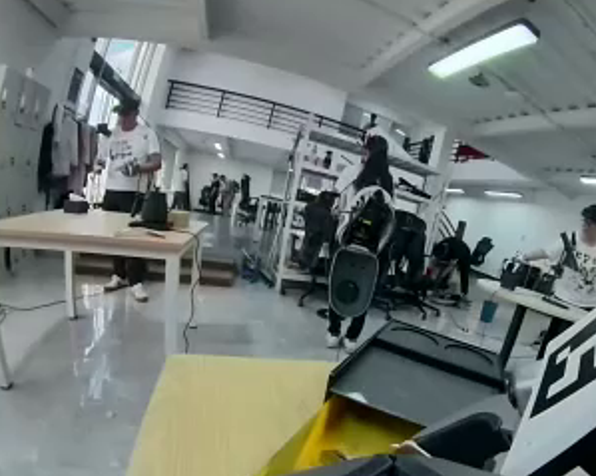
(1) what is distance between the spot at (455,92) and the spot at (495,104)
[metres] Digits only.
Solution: 1.617
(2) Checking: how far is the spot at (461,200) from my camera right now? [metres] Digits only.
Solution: 14.705
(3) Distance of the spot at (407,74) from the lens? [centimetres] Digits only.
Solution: 1020.0
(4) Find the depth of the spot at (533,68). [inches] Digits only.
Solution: 275.8
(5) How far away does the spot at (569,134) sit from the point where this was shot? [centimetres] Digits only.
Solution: 881.7
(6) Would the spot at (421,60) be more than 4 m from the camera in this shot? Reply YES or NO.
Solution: YES.
